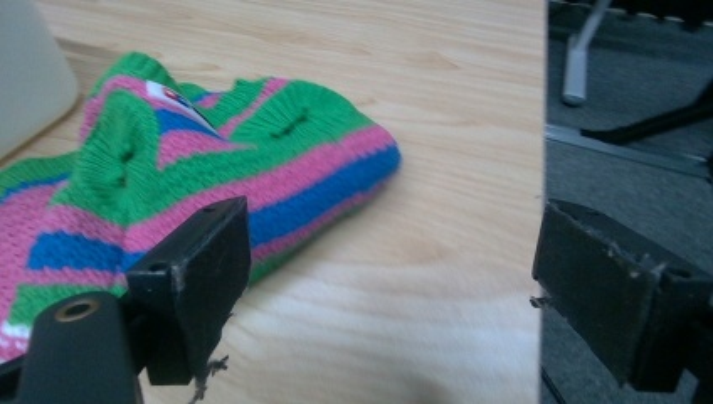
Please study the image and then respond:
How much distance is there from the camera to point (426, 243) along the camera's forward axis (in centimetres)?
17.1

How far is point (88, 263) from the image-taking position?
0.433ft

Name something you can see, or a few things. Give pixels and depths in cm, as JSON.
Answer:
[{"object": "white tub", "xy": [27, 76], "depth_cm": 19.4}, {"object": "knitted garment", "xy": [209, 169], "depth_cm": 14.4}, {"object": "grey floor", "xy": [624, 184], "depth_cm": 99.3}]

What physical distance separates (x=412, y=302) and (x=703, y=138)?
1.419m

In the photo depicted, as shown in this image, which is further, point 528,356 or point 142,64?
point 142,64

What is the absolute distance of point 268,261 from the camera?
14.9 cm

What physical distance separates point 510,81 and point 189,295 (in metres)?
0.258

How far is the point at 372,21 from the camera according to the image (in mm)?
314

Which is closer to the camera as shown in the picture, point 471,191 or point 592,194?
point 471,191

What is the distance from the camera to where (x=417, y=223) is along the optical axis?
178 millimetres

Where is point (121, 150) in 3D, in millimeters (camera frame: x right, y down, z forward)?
(-108, -23, 167)

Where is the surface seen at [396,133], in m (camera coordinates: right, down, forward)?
(0.024, -0.041, 0.219)

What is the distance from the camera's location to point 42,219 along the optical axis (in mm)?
140

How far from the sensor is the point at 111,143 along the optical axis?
176mm

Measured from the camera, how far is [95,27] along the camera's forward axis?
0.301m

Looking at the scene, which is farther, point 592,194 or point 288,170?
point 592,194

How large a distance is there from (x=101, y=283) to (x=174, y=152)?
5.4cm

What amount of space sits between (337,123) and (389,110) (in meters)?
0.070
